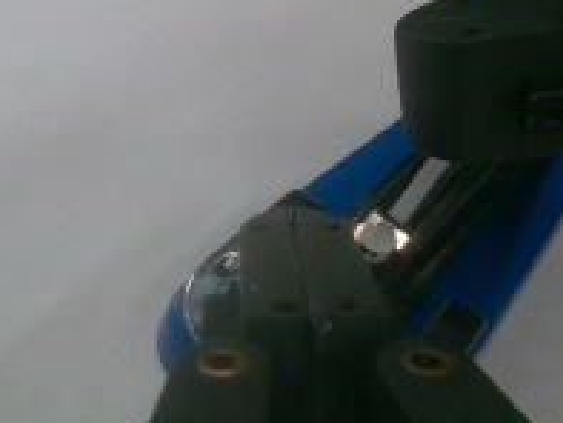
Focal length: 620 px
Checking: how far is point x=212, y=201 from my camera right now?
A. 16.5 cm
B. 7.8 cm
A
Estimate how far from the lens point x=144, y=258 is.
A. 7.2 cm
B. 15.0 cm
B
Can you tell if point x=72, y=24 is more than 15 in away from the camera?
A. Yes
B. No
B
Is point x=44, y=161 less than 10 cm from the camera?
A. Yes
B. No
B
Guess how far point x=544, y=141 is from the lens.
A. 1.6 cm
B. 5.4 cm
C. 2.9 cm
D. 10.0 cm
D
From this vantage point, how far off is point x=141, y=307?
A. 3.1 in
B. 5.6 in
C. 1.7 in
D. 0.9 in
B
